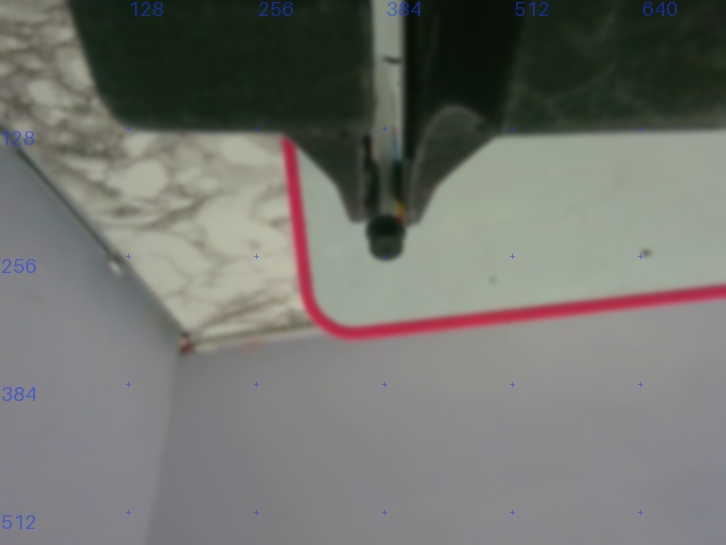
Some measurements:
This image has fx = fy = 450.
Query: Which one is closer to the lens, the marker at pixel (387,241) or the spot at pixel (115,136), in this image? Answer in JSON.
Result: {"result": "marker at pixel (387,241)"}
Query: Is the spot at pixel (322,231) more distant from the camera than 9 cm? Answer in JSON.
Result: {"result": true}
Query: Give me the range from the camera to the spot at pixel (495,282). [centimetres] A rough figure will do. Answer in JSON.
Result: {"result_cm": 20}
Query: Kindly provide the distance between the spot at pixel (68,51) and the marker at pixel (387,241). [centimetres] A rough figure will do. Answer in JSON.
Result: {"result_cm": 33}
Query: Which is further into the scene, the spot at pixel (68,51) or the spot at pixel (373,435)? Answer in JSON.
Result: {"result": "spot at pixel (373,435)"}
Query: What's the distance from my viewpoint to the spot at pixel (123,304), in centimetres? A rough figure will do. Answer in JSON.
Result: {"result_cm": 54}
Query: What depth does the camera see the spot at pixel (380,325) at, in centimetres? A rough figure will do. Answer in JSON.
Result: {"result_cm": 20}
